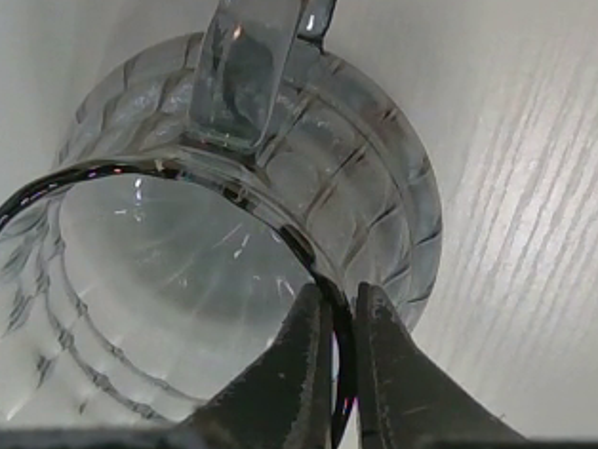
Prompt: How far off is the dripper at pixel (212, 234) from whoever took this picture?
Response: Approximately 0.187 m.

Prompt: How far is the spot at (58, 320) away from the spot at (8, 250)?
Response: Straight line: 0.025 m.

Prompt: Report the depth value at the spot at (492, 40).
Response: 0.209 m.

